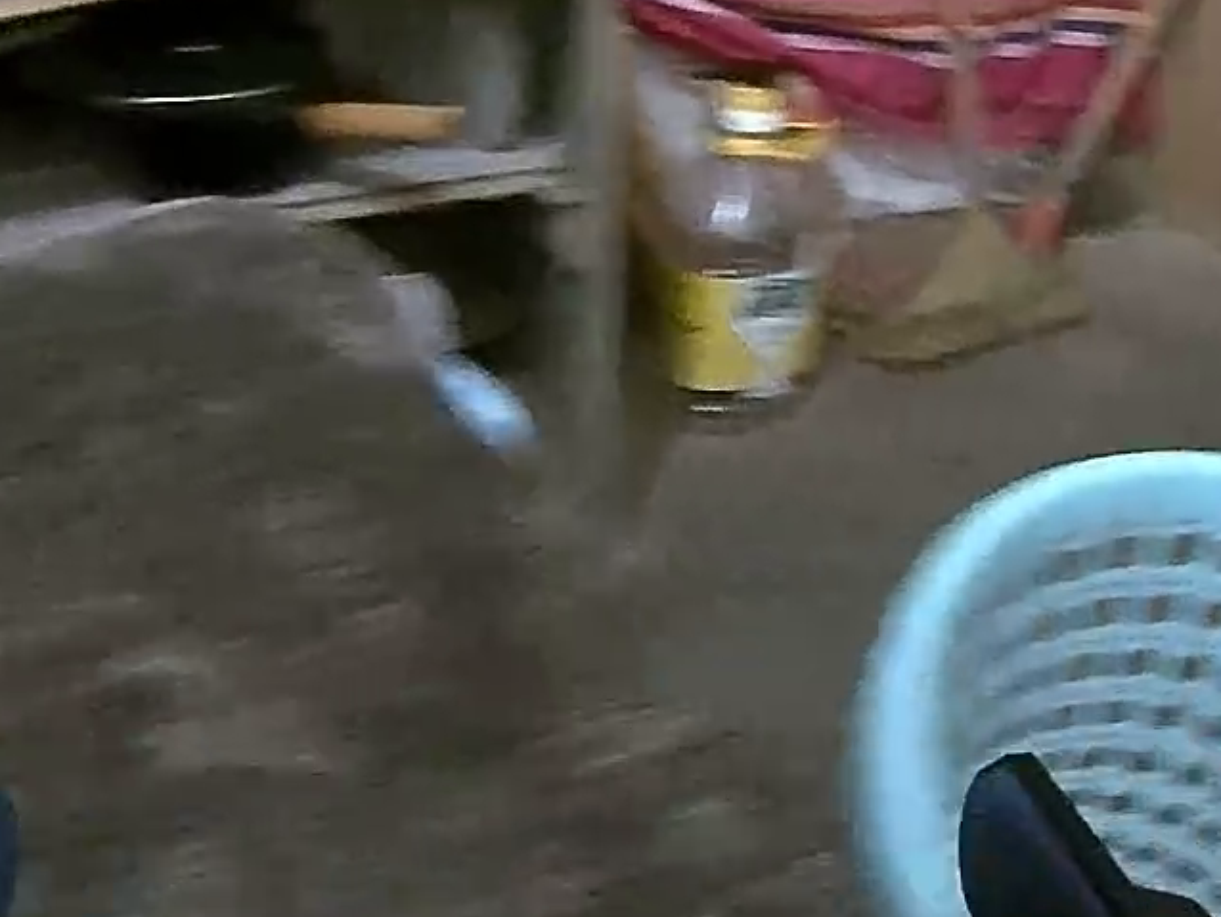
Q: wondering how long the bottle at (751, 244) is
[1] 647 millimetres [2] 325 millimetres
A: [2]
